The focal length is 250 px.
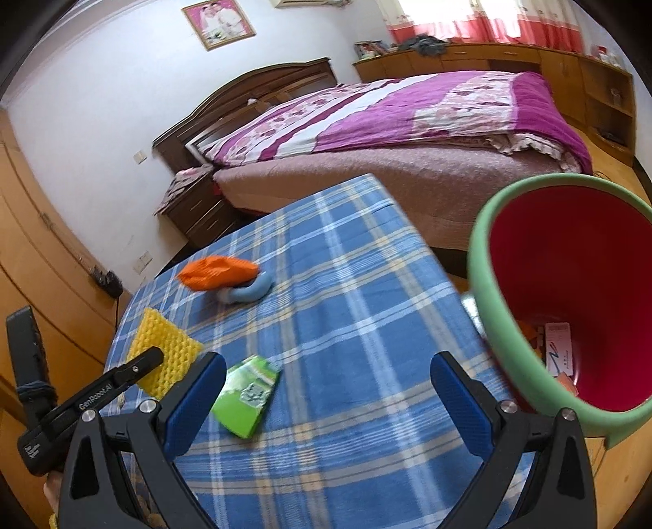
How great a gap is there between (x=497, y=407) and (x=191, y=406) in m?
0.111

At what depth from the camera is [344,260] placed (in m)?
0.251

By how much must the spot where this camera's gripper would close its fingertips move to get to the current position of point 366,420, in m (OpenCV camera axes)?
(0.024, 0.051, 0.012)

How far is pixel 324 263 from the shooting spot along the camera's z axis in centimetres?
25.8

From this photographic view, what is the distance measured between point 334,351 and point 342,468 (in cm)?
8.8

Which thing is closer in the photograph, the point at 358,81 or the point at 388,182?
the point at 388,182

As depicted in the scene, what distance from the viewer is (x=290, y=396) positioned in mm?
174

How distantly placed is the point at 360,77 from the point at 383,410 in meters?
3.627

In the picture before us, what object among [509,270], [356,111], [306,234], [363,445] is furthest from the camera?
[356,111]

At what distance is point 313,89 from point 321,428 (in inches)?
111.72

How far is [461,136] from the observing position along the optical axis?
0.468 m

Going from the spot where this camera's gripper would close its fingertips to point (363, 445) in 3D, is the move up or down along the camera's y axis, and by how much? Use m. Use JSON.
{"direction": "down", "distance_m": 0.065}

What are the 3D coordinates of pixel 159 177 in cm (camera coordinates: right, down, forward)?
(-129.0, -81.5, 149.0)

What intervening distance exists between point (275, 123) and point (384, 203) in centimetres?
172.6

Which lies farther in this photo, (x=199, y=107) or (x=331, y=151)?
(x=199, y=107)

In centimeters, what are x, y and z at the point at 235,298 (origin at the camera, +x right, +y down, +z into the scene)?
(-10.0, 1.7, 26.1)

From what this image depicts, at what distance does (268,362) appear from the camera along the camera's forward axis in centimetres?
18.8

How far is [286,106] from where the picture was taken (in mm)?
1735

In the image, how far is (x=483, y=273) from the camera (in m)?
0.141

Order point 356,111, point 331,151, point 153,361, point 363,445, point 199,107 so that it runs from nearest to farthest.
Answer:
1. point 363,445
2. point 153,361
3. point 331,151
4. point 356,111
5. point 199,107

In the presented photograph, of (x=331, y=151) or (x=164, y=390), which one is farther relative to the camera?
(x=331, y=151)

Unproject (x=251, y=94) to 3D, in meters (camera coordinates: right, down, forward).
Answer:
(-0.674, -1.685, 1.691)

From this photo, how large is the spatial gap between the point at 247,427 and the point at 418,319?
0.484 feet

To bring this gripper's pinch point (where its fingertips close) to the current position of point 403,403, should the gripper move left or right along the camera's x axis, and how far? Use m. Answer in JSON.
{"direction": "right", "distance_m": 0.047}

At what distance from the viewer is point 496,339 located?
0.395 feet

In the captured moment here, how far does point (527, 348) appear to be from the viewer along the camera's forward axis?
10.1cm

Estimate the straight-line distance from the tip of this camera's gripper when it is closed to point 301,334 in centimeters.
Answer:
8.3
